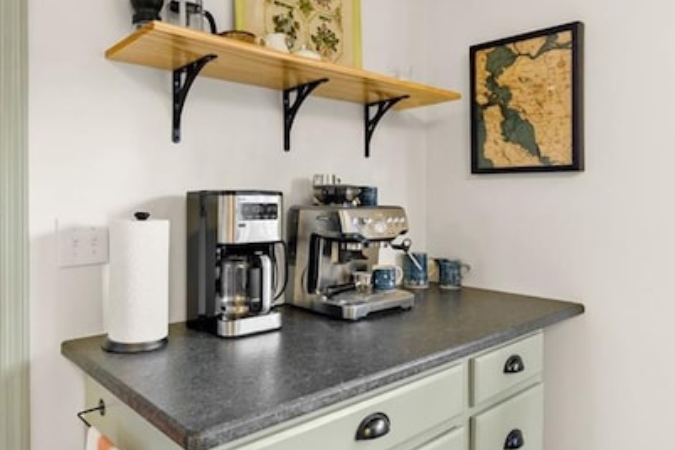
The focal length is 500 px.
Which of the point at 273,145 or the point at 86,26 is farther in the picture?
the point at 273,145

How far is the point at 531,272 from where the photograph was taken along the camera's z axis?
1.99 m

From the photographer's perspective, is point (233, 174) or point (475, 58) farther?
point (475, 58)

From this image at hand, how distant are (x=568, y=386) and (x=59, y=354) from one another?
1704 mm

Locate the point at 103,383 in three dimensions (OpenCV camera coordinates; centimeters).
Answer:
(-50, 34, 104)

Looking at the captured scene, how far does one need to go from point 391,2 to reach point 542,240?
1153 mm

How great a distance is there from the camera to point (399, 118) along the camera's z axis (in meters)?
2.20

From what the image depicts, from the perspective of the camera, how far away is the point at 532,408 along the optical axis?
1643 mm

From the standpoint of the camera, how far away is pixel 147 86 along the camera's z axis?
1.39 meters

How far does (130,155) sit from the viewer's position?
1353 mm

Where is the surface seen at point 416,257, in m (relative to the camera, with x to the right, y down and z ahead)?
(0.31, 0.13, 2.09)

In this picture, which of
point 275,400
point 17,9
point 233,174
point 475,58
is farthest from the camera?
point 475,58

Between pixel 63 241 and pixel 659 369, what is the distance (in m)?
1.85

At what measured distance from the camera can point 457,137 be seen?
2.19 meters

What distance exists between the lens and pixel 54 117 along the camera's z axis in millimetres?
1205

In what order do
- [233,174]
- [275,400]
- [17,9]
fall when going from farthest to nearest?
[233,174]
[17,9]
[275,400]

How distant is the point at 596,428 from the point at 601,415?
54mm

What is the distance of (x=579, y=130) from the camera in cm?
185

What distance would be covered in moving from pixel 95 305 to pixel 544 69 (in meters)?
1.73

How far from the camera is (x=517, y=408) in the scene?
1572 mm

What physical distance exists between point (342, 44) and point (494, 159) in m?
0.75

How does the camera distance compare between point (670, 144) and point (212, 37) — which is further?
point (670, 144)

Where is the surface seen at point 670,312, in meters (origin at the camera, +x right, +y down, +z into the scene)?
(1.04, 0.27, 1.70)
